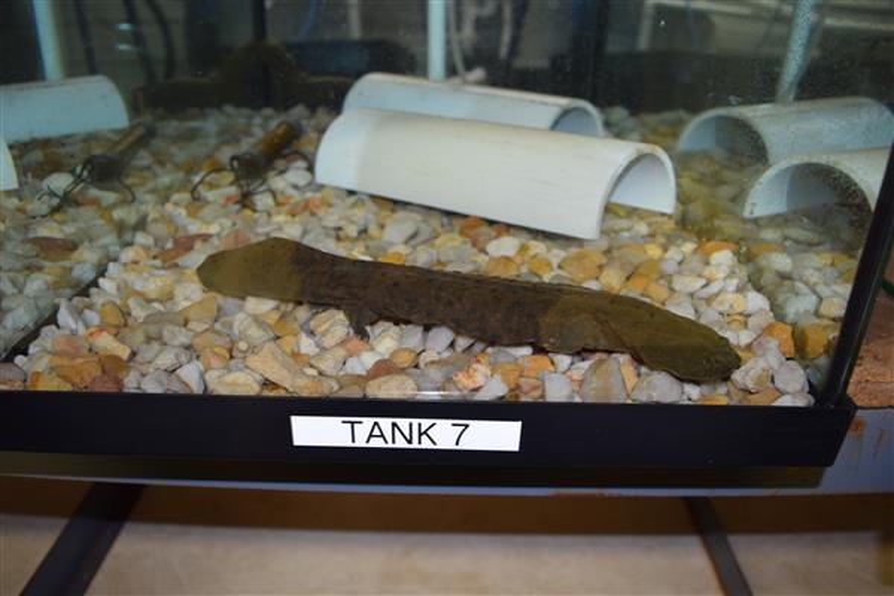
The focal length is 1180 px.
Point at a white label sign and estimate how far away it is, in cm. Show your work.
Location: (404, 434)
Endpoints: (294, 431), (520, 437)
Size in pixels = √((520 − 294)² + (437 − 431)²) = 226 px
True size ≈ 13.2 cm
Depth = focal length × true size / size in pixels = 1180 × 13.2 / 226 = 68.9 cm
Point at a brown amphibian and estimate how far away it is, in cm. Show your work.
Location: (476, 306)
Endpoints: (207, 261), (735, 355)
Size in pixels = √((735 − 207)² + (355 − 261)²) = 536 px
True size ≈ 33.9 cm
Depth = focal length × true size / size in pixels = 1180 × 33.9 / 536 = 74.6 cm
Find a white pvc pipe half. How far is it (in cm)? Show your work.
Location: (495, 169)
Endpoints: (319, 151), (674, 189)
Size in pixels = √((674 − 319)² + (189 − 151)²) = 357 px
True size ≈ 28.3 cm
Depth = focal length × true size / size in pixels = 1180 × 28.3 / 357 = 93.5 cm
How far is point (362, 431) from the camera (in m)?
0.688
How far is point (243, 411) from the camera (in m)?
0.684
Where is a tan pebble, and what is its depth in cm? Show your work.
Location: (273, 365)
Endpoints: (254, 353), (294, 377)
Size in pixels = √((294 − 254)² + (377 − 353)²) = 47 px
True size ≈ 2.8 cm
Depth = focal length × true size / size in pixels = 1180 × 2.8 / 47 = 70.3 cm
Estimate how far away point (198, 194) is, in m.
1.001
